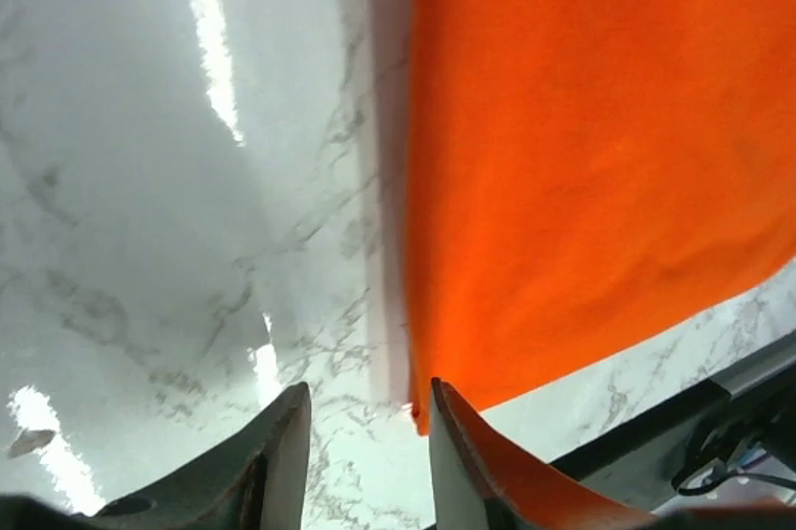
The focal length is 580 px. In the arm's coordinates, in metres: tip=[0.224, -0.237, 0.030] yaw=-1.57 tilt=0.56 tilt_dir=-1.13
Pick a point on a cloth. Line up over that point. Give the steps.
Cloth: at (620, 162)
Going straight down, the gripper lands at: (326, 347)
Offset right in the image: about 0.092 m
Offset up in the image: about 0.042 m
Image right, in the arm's axes = (cos(yaw), sin(yaw)) = (cos(-1.57), sin(-1.57)) = (0.001, -1.000)
Image up, in the arm's axes = (-sin(yaw), cos(yaw)) = (1.000, 0.001)
Move = offset right * image right + offset up * image up = 0.092 * (0.001, -1.000) + 0.042 * (1.000, 0.001) = (0.042, -0.092) m
Target = tip + move = (0.224, -0.237) + (0.042, -0.092) = (0.266, -0.329) m
Length of the move = sqrt(0.042^2 + (-0.092)^2) = 0.101 m
Lined up before moving (within 0.02 m)? 0.101 >= 0.02, so no
